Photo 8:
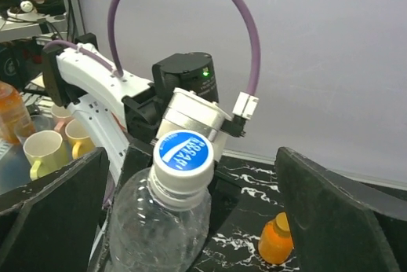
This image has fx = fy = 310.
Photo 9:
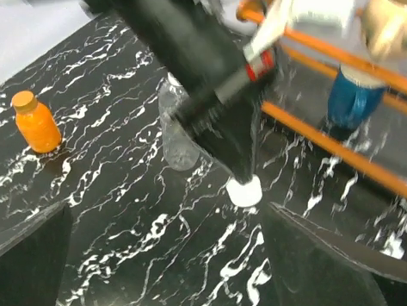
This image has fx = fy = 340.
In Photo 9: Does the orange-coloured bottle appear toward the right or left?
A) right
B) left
B
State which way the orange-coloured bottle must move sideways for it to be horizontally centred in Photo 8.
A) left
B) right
A
